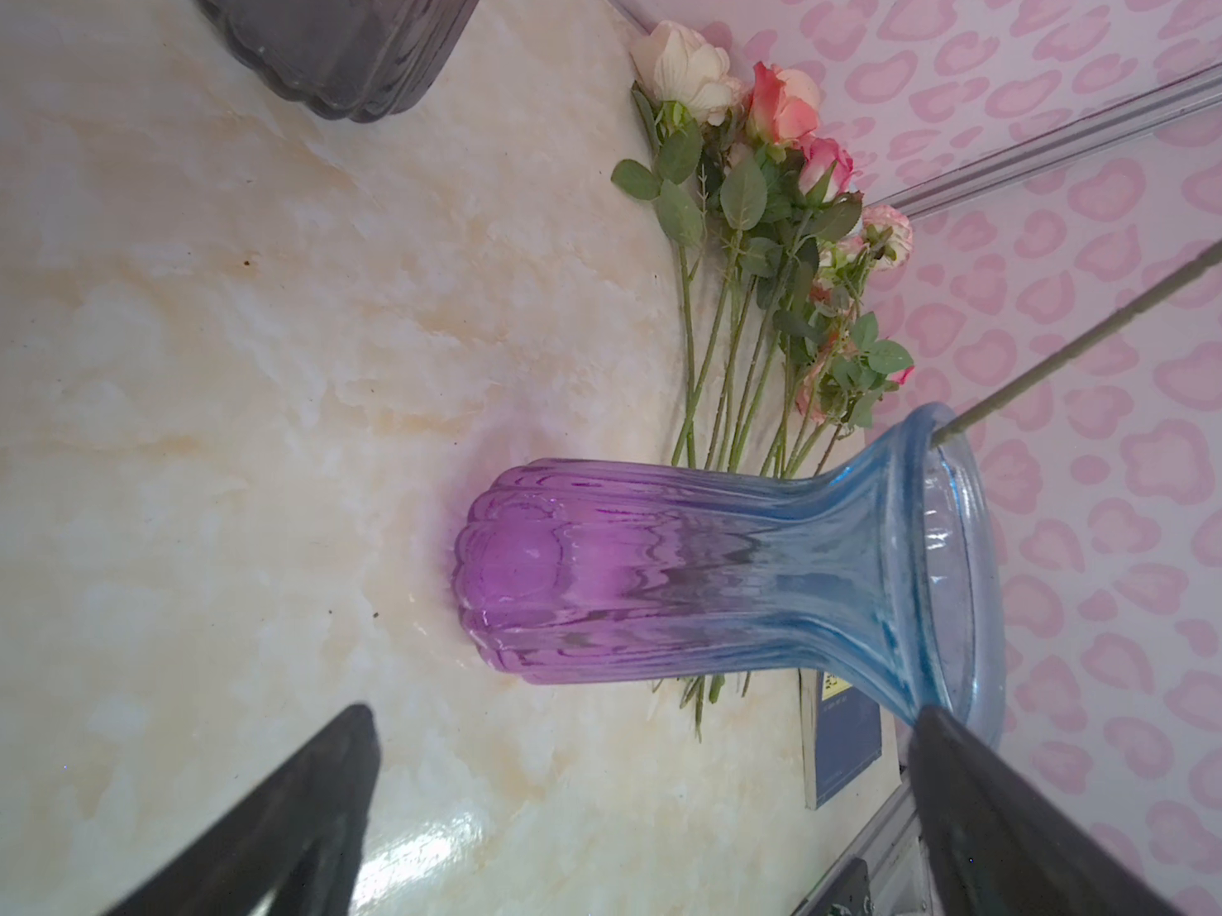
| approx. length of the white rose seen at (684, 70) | 9.2 centimetres |
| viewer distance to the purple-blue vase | 21.2 centimetres |
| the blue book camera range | 56.7 centimetres |
